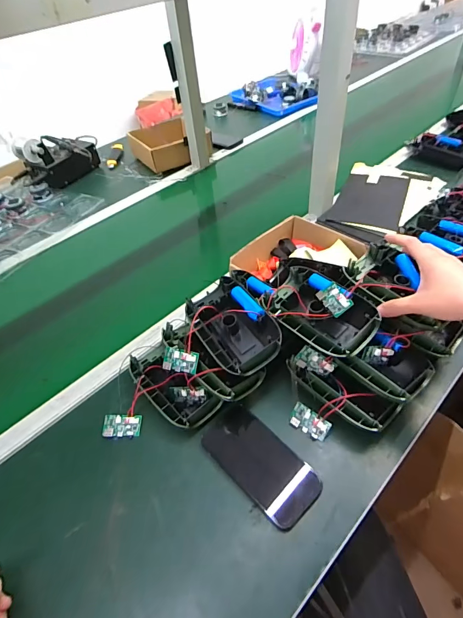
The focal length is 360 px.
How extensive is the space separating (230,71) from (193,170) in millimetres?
846

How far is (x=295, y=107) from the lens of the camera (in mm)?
1281

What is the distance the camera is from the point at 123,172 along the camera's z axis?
43.63 inches

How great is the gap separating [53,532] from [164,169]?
3.049 ft

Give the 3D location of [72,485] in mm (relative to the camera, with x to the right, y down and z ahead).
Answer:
(-217, 241, 493)

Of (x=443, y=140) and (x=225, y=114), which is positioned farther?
(x=225, y=114)

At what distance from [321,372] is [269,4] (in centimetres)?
161.6

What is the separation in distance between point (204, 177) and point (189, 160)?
0.225ft

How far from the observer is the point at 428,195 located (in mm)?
866

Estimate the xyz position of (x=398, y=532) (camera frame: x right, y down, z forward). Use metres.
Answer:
(0.475, 0.635, 1.027)

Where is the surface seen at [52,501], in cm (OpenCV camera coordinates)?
(-23.7, 25.5, 47.8)

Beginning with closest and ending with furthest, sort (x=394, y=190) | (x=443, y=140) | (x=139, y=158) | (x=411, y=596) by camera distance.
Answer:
(x=411, y=596) < (x=394, y=190) < (x=443, y=140) < (x=139, y=158)

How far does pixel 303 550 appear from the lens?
415 millimetres

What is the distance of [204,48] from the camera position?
1556mm

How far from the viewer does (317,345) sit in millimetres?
482

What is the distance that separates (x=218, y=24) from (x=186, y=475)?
1742 millimetres

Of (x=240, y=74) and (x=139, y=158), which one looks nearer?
(x=139, y=158)

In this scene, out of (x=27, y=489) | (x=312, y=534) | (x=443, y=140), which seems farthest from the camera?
(x=443, y=140)

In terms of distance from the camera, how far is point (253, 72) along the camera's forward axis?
1.622 metres

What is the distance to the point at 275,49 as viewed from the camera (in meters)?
1.558

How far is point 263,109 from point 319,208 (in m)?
0.692

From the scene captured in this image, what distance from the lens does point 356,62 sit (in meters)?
1.536

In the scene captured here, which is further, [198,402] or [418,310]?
[198,402]
